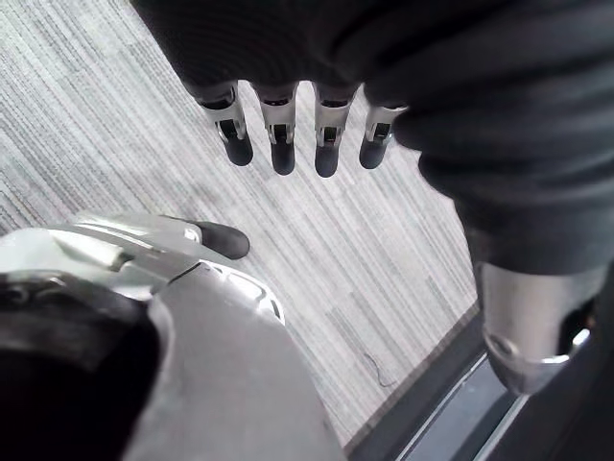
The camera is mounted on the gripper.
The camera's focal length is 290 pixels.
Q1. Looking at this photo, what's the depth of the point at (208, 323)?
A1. 11.8cm or so.

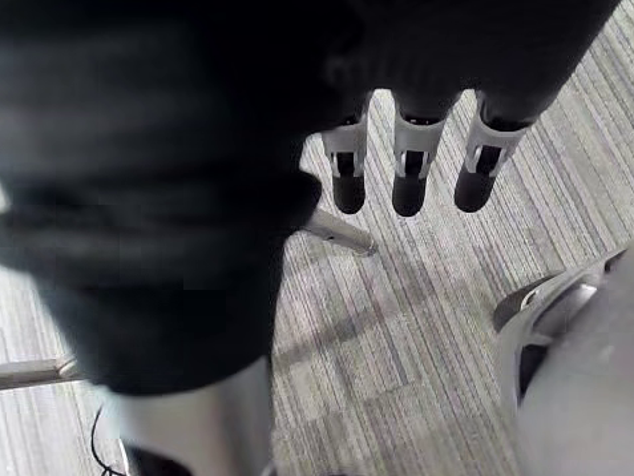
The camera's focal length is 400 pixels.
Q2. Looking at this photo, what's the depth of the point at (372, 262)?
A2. 63.3cm or so.

